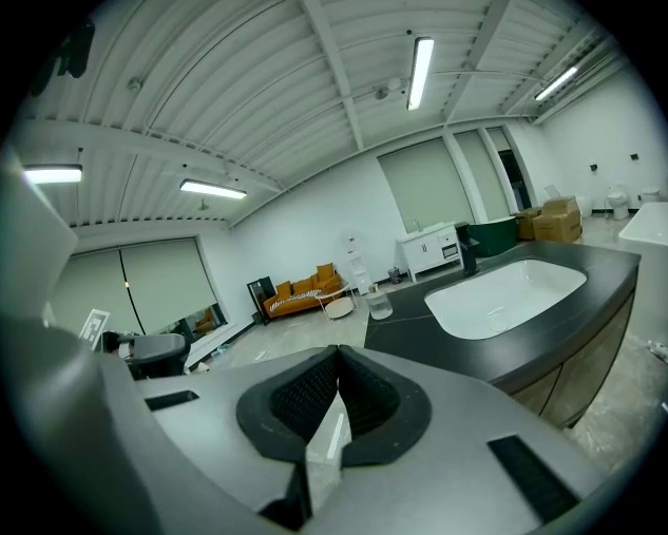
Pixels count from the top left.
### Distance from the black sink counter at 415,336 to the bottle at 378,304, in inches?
5.5 inches

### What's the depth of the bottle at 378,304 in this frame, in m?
0.453 meters

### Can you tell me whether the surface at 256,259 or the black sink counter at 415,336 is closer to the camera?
the black sink counter at 415,336

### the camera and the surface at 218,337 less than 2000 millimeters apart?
no

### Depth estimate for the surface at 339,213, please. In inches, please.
128.4 inches

